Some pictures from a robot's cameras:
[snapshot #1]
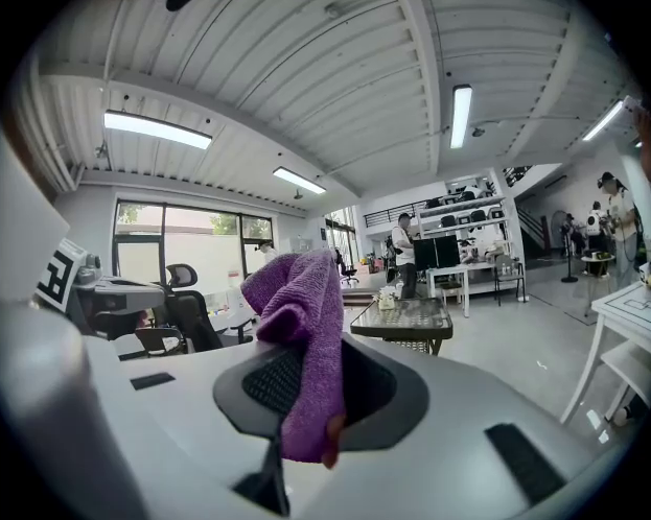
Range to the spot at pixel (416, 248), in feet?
7.2
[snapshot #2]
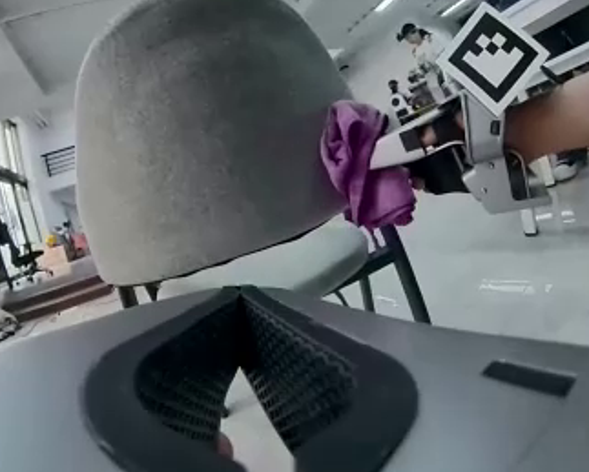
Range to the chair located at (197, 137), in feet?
0.7
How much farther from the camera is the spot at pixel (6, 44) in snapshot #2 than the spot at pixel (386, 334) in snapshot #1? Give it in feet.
1.3
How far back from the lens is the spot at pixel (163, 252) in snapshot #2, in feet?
0.9
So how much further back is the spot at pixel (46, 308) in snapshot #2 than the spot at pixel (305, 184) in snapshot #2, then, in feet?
6.6
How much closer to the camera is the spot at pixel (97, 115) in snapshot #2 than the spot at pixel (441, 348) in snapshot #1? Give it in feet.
3.9
